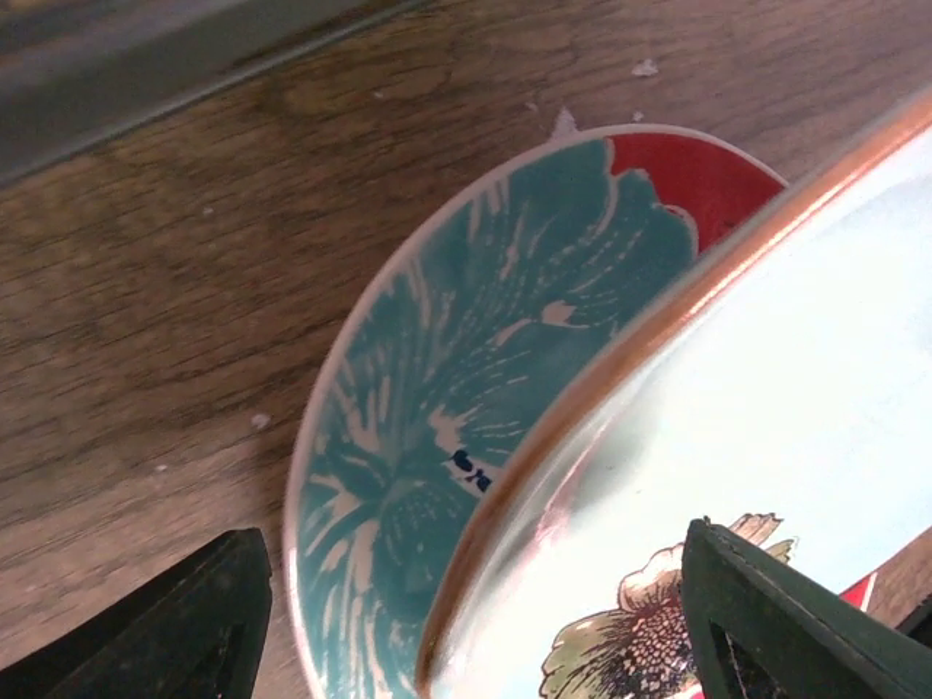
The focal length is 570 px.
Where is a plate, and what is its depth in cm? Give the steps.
Location: (522, 277)
Endpoints: (293, 625), (655, 127)
Apparent span = sqrt((655 - 293)**2 + (625 - 127)**2) = 616 px
Actual span ~ 15.4 cm
Depth = focal length * actual span / apparent span = 570 * 15.4 / 616 = 14.2 cm
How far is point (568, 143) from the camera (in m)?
0.145
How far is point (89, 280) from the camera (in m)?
0.129
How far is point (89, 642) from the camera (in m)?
0.061
